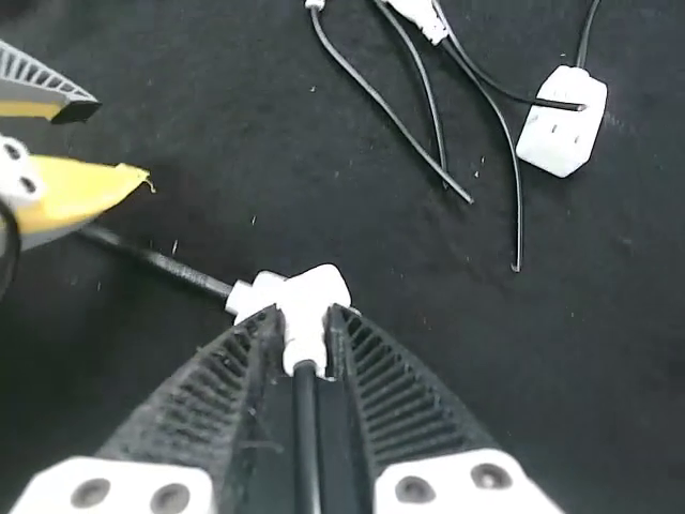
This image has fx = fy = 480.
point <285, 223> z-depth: 224 millimetres.
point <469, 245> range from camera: 233 millimetres.
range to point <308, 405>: 110 millimetres.
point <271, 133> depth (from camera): 230 millimetres.
